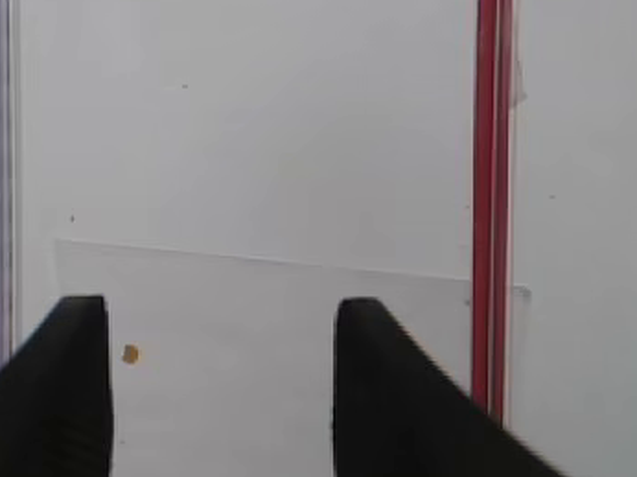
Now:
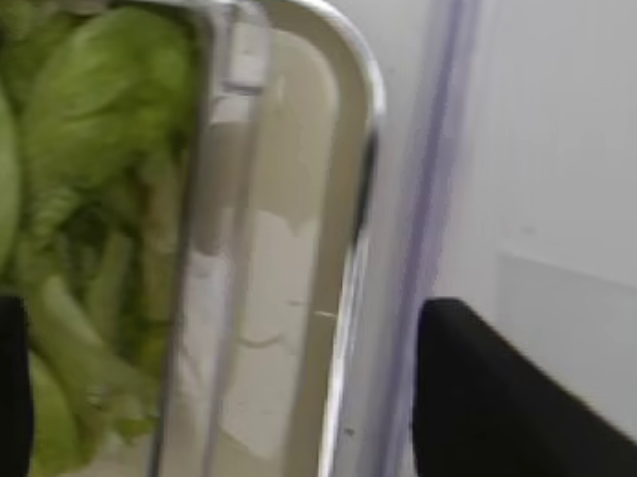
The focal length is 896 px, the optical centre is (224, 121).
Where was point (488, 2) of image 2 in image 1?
[8, 43]
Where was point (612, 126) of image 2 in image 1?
[117, 125]
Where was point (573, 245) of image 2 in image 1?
[107, 224]
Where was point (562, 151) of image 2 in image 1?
[84, 151]
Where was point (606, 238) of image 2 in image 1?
[130, 214]
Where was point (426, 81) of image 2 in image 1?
out of view
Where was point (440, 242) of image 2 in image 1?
[8, 239]
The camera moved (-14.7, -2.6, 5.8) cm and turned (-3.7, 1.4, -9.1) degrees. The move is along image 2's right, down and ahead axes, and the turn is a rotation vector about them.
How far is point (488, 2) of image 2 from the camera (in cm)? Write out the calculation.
In image 1: (8, 43)
Lens distortion: small
Corrected for the turn = (8, 43) rotated by (3.7, -1.4, 9.1) degrees = (3, -52)
Parallax in x = 3 − 488 = -485 px
Pixels from centre = 3 − 224 = -221 px
Depth = (focal length × move right − pixels from centre × move ahead) ÷ parallax = (896 × (-14.7) − (-221) × 5.8) ÷ (-485) = (-13171.2 − (-1281.8)) ÷ (-485) = -11889.4 ÷ (-485) = 24.5 cm
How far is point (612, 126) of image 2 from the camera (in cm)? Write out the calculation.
In image 1: (117, 125)
Lens distortion: small
Corrected for the turn = (117, 125) rotated by (3.7, -1.4, 9.1) degrees = (100, 48)
Parallax in x = 100 − 612 = -512 px
Pixels from centre = 100 − 224 = -124 px
Depth = (focal length × move right − pixels from centre × move ahead) ÷ parallax = (896 × (-14.7) − (-124) × 5.8) ÷ (-512) = (-13171.2 − (-719.2)) ÷ (-512) = -12452 ÷ (-512) = 24.3 cm
